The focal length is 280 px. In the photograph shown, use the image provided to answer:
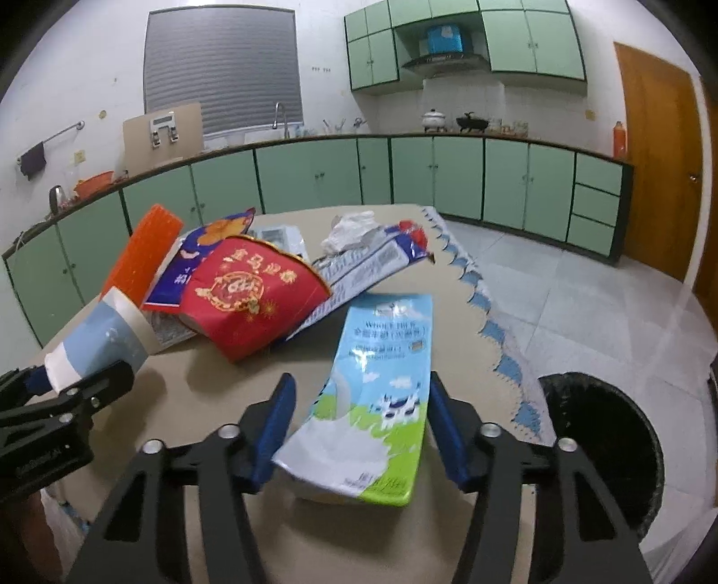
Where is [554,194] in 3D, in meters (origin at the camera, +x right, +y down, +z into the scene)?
(1.405, -0.799, 1.501)

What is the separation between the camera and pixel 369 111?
8.592 ft

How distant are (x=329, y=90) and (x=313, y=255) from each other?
9.351 ft

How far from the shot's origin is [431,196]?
2.28 m

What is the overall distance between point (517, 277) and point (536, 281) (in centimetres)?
10.7

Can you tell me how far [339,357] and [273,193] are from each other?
6.070 ft

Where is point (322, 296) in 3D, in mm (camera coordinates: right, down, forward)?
(-23, -6, 172)

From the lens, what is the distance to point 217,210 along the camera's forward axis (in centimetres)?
146.0

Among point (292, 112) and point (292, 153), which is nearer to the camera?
point (292, 153)

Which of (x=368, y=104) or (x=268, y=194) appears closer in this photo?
(x=268, y=194)

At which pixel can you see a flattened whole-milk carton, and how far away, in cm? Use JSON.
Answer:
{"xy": [382, 382], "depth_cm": 10.7}

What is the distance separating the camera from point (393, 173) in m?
2.44

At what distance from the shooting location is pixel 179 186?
1225 mm

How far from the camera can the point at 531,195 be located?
1.64 meters

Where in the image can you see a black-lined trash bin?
(605, 449)

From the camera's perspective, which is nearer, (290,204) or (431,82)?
(290,204)

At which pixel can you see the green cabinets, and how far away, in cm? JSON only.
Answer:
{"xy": [493, 179], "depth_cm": 180.1}

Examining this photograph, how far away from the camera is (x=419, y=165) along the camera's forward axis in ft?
7.26

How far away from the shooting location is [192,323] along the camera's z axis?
140mm

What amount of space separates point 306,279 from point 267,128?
242.1 centimetres

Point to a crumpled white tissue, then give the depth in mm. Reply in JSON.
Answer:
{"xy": [350, 229], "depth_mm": 277}
